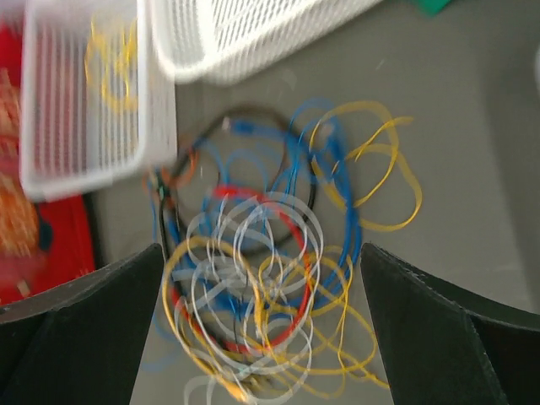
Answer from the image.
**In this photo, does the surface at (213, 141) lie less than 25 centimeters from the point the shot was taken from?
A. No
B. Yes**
A

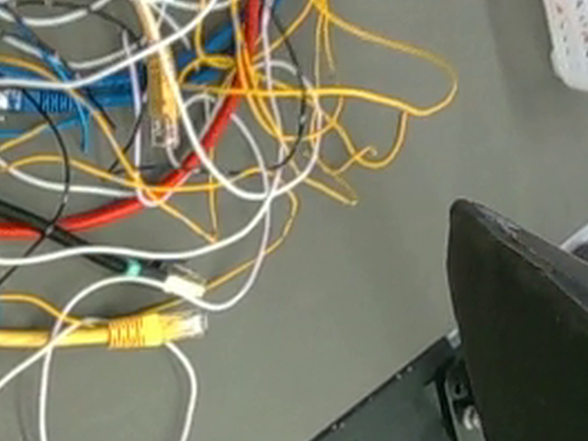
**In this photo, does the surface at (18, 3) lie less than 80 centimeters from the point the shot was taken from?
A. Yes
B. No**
A

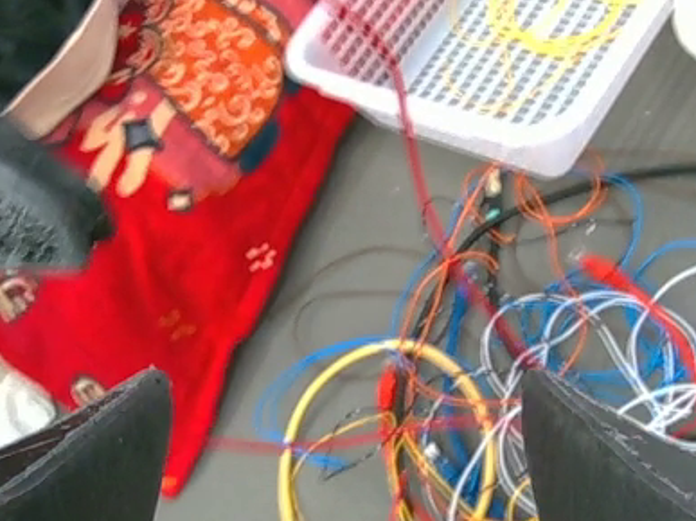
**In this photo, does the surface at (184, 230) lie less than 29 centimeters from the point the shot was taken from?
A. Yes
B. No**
B

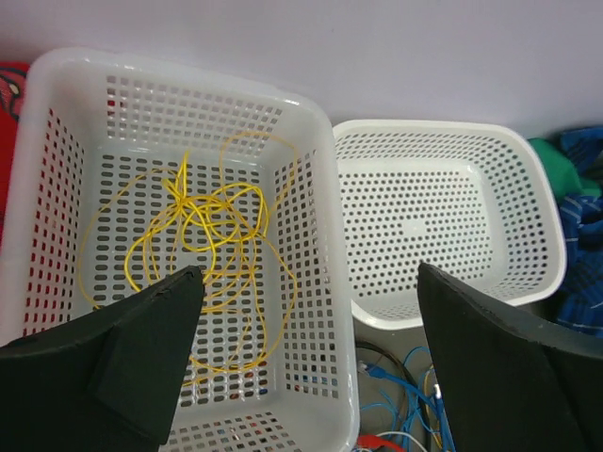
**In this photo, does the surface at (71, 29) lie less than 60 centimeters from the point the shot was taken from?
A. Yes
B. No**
A

